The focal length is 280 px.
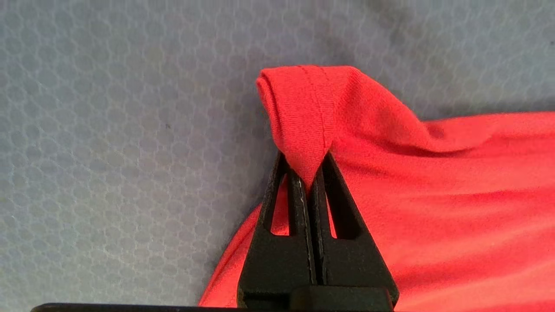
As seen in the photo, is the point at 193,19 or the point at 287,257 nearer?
the point at 287,257

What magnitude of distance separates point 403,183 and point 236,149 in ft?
0.251

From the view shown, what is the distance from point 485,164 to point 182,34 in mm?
144

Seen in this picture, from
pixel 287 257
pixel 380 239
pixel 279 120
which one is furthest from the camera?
pixel 380 239

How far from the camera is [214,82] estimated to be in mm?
116

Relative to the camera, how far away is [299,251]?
0.079m

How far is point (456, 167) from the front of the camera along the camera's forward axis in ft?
0.415

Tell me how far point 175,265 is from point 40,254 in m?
0.065

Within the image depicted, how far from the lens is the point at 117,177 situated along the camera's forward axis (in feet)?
0.406

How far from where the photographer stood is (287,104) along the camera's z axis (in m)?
0.100

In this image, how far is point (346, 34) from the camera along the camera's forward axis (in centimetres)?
11.6

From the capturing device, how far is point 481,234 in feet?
0.459

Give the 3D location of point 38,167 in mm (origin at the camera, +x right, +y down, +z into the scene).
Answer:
(-104, 3, 121)

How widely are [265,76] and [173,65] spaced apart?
0.040 m

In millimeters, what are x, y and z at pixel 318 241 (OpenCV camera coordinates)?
(11, 23, 80)

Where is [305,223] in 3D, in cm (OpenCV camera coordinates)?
(0.8, 1.9, 8.7)

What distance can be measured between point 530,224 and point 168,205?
0.179m

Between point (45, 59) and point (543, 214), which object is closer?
point (45, 59)

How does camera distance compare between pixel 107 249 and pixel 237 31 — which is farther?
pixel 107 249

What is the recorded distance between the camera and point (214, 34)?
11.1 centimetres

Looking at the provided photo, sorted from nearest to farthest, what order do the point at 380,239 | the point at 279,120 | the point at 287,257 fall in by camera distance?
the point at 287,257 → the point at 279,120 → the point at 380,239

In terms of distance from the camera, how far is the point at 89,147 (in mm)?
119

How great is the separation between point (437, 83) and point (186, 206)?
128mm
